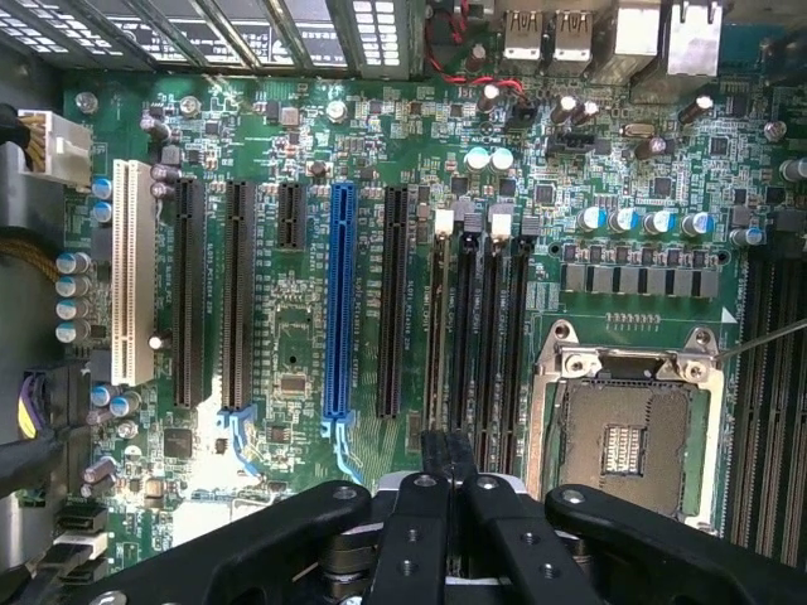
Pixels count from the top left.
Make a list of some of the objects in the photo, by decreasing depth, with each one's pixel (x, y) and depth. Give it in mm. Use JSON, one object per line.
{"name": "green computer motherboard", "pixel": [609, 217], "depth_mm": 193}
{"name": "white power connector", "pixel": [67, 144], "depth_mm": 178}

